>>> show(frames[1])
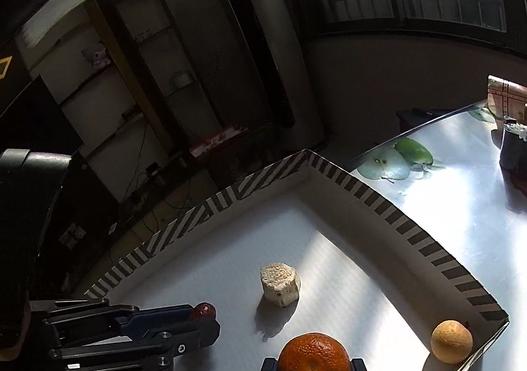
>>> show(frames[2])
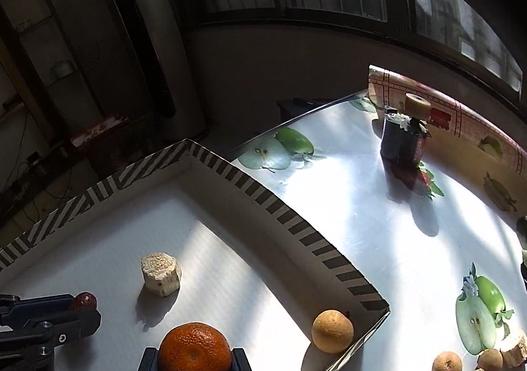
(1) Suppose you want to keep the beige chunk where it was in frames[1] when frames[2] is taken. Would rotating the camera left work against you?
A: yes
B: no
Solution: B
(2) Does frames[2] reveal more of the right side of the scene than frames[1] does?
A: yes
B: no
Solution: A
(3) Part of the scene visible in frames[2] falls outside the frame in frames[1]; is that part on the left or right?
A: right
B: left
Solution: A
